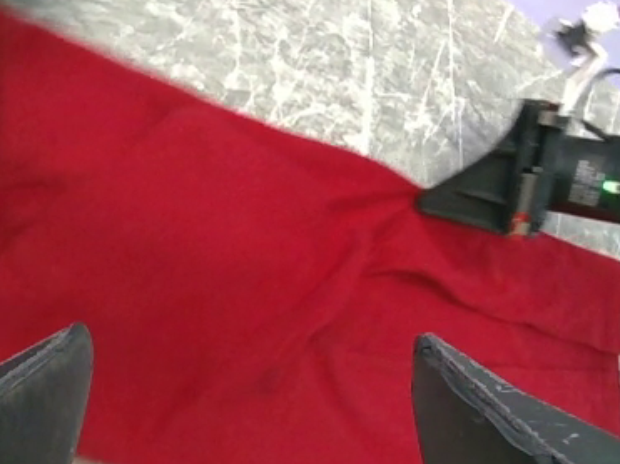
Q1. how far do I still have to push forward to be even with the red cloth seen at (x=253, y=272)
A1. 0.194 m along the approach axis.

